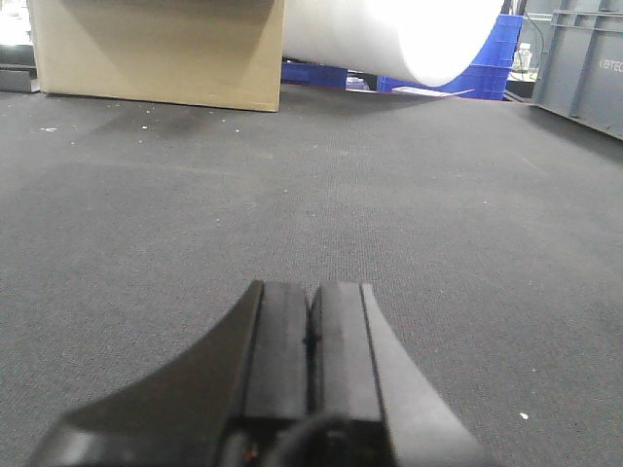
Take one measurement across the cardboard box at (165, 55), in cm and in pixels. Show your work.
True size ~ 44.9 cm
Opposite edges: (35, 55), (280, 55)
Apparent size = 280 - 35 = 245 px
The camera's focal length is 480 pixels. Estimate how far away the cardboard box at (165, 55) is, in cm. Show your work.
Depth = focal length * true size / apparent size = 480 * 44.9 / 245 = 88.0 cm
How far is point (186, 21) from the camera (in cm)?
88.6
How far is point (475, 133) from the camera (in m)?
0.915
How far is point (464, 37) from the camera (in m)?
1.161
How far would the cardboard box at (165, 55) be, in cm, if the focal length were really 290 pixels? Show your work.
Depth = focal length * true size / apparent size = 290 * 44.9 / 245 = 53.1 cm
